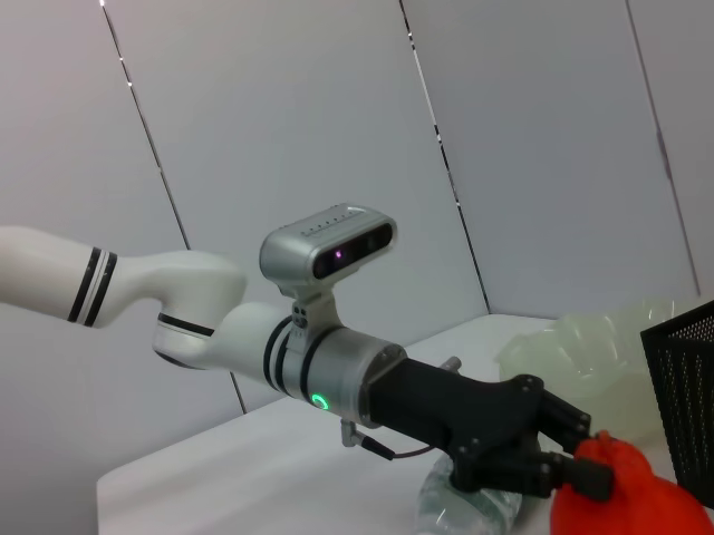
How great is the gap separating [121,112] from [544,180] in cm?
54.0

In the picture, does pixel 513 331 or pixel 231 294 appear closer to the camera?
pixel 231 294

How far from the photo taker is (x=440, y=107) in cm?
99.8

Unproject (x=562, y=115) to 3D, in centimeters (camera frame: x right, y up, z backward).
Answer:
(22.4, 17.4, -76.9)

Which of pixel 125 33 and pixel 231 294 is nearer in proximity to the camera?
pixel 231 294

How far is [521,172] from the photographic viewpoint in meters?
0.87

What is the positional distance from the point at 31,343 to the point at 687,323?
2.410ft

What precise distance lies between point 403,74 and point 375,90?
0.05m

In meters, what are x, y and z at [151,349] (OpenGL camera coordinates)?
(-0.278, -0.105, -0.883)

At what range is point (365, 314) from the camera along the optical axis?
987 millimetres

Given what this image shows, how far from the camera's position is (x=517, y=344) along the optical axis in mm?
655

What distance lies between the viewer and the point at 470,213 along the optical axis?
101.7cm

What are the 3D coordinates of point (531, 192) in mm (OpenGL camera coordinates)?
(213, 98, -866)

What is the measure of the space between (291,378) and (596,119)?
1.512 ft

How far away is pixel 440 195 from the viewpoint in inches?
40.39

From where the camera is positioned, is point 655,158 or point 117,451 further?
point 117,451

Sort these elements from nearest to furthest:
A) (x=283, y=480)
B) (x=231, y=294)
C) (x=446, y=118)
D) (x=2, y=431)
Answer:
(x=231, y=294) < (x=283, y=480) < (x=2, y=431) < (x=446, y=118)

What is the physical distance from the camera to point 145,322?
879mm

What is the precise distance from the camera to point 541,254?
0.89 m

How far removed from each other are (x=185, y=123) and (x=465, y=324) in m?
0.50

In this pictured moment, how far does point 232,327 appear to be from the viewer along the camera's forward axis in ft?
1.66

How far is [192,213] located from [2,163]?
227mm

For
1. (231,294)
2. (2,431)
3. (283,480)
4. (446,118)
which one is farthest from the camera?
(446,118)
